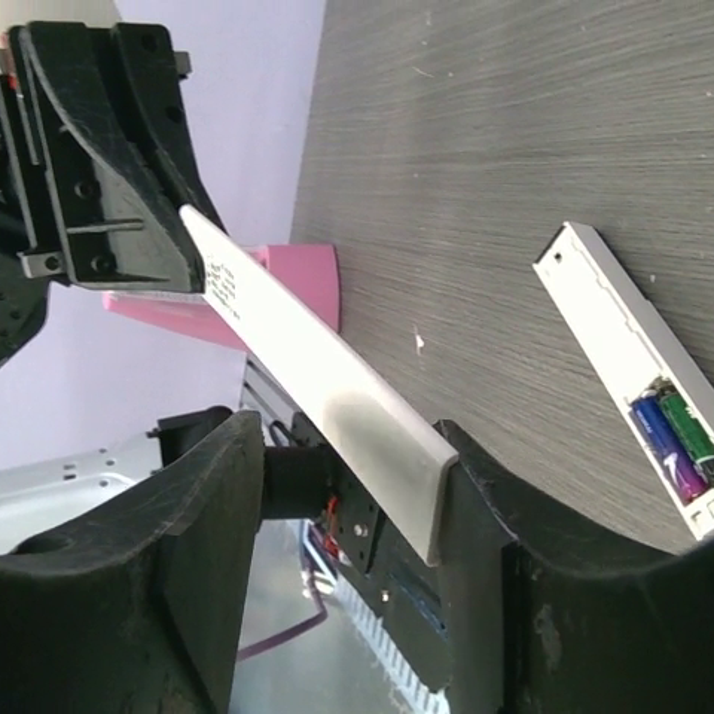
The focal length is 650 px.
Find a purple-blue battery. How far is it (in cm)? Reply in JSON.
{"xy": [647, 415], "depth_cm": 25.5}
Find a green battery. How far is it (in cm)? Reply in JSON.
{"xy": [713, 467], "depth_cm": 22.7}
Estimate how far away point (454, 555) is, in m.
0.114
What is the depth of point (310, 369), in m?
0.162
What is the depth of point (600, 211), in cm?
31.4
